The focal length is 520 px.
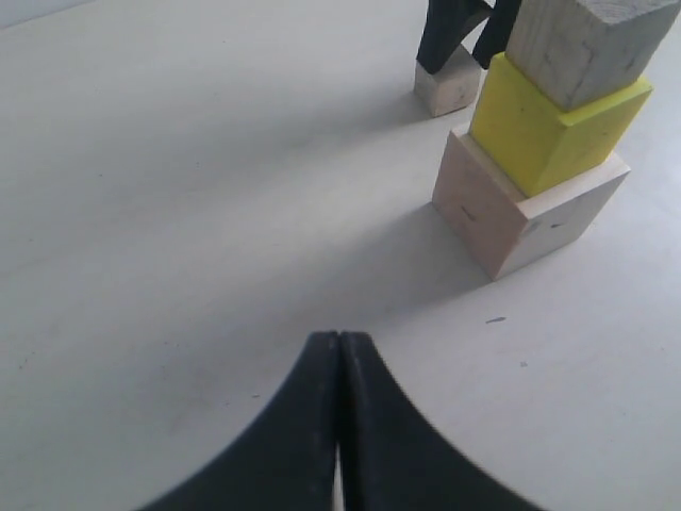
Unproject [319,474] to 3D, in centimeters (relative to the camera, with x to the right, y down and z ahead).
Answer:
(-0.2, 3.0, 6.6)

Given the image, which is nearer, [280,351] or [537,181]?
[537,181]

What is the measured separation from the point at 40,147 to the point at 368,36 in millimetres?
308

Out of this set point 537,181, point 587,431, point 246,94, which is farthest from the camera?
point 246,94

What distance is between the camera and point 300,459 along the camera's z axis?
2.73 inches

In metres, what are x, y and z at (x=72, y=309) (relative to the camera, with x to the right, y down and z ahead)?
(-0.180, 0.052, 0.357)

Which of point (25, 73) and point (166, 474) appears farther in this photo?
point (25, 73)

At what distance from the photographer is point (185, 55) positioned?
0.494 metres

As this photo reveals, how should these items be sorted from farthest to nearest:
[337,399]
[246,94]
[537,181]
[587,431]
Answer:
[246,94] > [587,431] > [537,181] > [337,399]

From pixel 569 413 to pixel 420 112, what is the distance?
0.863 feet

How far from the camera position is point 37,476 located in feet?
0.993

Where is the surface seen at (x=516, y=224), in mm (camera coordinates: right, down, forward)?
(106, -5, 315)

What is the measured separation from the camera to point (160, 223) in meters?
0.395

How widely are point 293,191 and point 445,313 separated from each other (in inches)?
5.89

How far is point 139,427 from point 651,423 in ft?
1.014

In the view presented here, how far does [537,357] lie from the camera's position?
34.2cm

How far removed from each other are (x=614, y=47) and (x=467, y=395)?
21.1 centimetres

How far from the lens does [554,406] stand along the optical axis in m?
0.326

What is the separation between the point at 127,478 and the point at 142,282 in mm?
125

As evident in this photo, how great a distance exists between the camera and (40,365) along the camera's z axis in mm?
337

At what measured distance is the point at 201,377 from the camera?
0.333m

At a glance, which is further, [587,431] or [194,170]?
[194,170]

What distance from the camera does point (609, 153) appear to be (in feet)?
1.031
